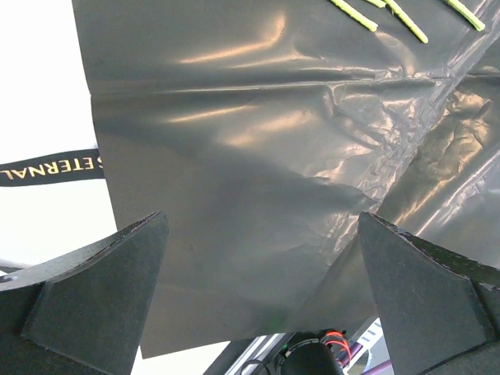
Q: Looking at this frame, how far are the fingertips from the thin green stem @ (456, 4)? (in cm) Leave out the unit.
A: 28.0
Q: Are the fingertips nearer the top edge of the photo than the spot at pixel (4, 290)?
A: yes
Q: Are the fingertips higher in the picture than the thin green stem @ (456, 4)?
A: no
